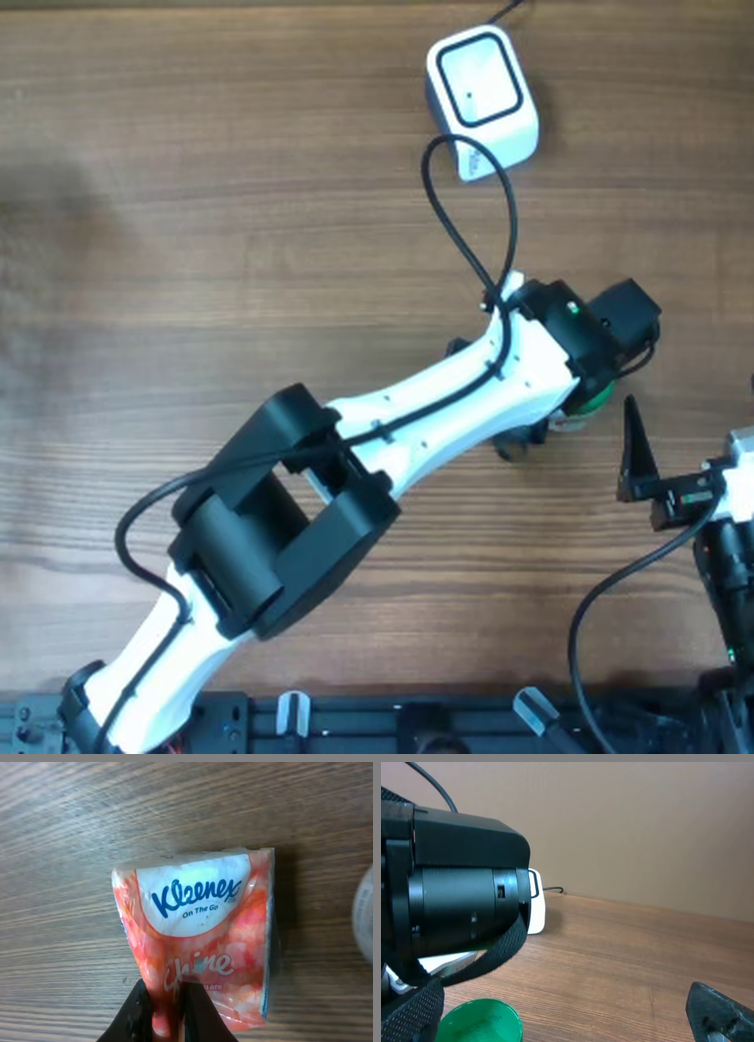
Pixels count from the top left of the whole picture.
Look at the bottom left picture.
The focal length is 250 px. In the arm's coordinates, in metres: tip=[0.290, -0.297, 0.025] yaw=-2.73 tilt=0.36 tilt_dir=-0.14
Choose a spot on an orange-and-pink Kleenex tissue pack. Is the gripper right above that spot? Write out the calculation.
Orange-and-pink Kleenex tissue pack: at (198, 937)
Going straight down, the gripper lands at: (188, 953)
Error right in the image ~ 0.010 m
Error up in the image ~ 0.024 m
Image right, in the arm's axes = (cos(yaw), sin(yaw)) = (cos(-2.73), sin(-2.73)) = (-0.916, -0.400)
Image up, in the arm's axes = (-sin(yaw), cos(yaw)) = (0.400, -0.916)
Move = error right * image right + error up * image up = 0.010 * (-0.916, -0.400) + 0.024 * (0.400, -0.916) = (0.000, -0.026) m
New position = tip + move = (0.290, -0.297) + (0.000, -0.026) = (0.290, -0.323) m
Distance to move = sqrt(0.000**2 + (-0.026)**2) = 0.026 m
Lined up (within 0.02 m)? 0.026 >= 0.02, so no
